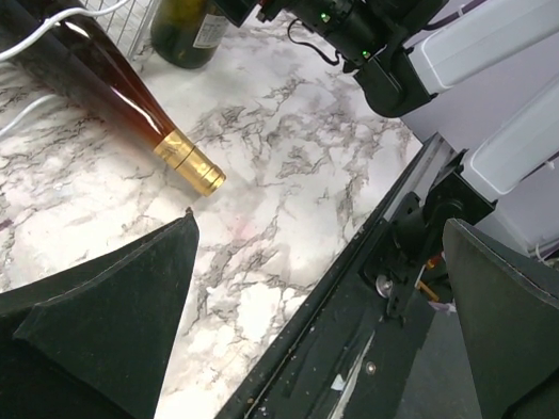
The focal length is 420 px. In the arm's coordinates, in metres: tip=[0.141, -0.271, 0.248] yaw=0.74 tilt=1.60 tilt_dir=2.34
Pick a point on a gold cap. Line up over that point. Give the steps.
Gold cap: pixel (175, 149)
Going straight down, the gripper lands at: (126, 385)
Gap right in the image ≈ -0.031 m (measured in the arm's xy plane; from this camera angle, the point appears right of the landing spot)
Gap up in the image ≈ 0.176 m
Image right, in the arm's axes = (cos(yaw), sin(yaw)) = (cos(0.74), sin(0.74)) = (0.738, 0.674)
Image up, in the arm's axes = (-sin(yaw), cos(yaw)) = (-0.674, 0.738)
Move = gap right × image right + gap up × image up = -0.031 × (0.738, 0.674) + 0.176 × (-0.674, 0.738) = (-0.142, 0.109) m
Target = tip + move = (0.141, -0.271) + (-0.142, 0.109) = (-0.001, -0.162) m
Length of the move = √((-0.142)² + 0.109²) = 0.179 m
Lined up before the move (within 0.02 m)? 0.179 ≥ 0.02, so no
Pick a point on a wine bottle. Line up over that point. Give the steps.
Wine bottle: pixel (189, 27)
Going straight down, the gripper lands at: (126, 385)
Gap right in the image ≈ -0.064 m (measured in the arm's xy plane; from this camera angle, the point appears right of the landing spot)
Gap up in the image ≈ 0.329 m
Image right, in the arm's axes = (cos(yaw), sin(yaw)) = (cos(0.74), sin(0.74)) = (0.738, 0.674)
Image up, in the arm's axes = (-sin(yaw), cos(yaw)) = (-0.674, 0.738)
Move = gap right × image right + gap up × image up = -0.064 × (0.738, 0.674) + 0.329 × (-0.674, 0.738) = (-0.269, 0.200) m
Target = tip + move = (0.141, -0.271) + (-0.269, 0.200) = (-0.128, -0.071) m
Length of the move = √((-0.269)² + 0.200²) = 0.335 m
Lined up before the move (within 0.02 m)? 0.335 ≥ 0.02, so no
